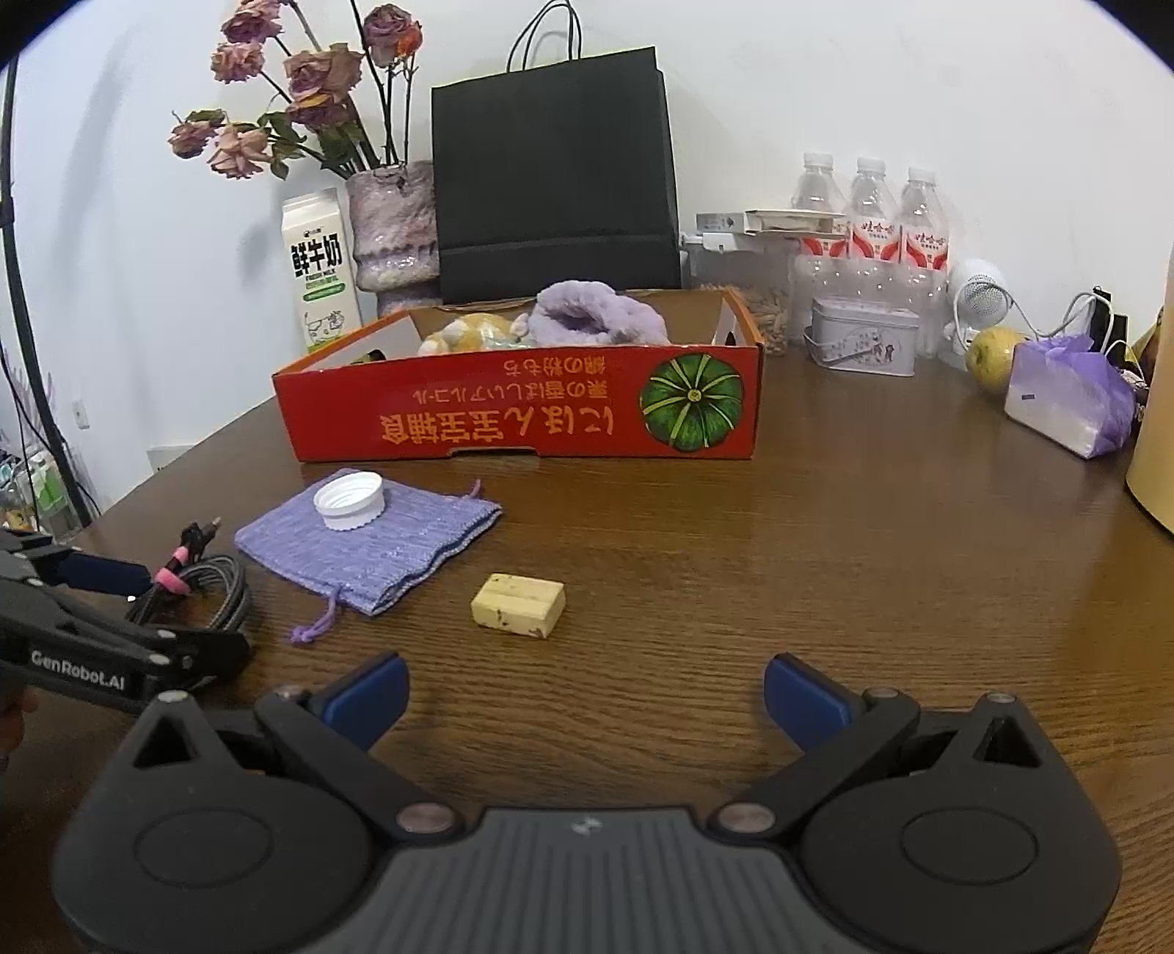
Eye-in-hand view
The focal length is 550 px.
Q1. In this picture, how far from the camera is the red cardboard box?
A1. 302mm

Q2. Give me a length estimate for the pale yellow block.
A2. 34mm

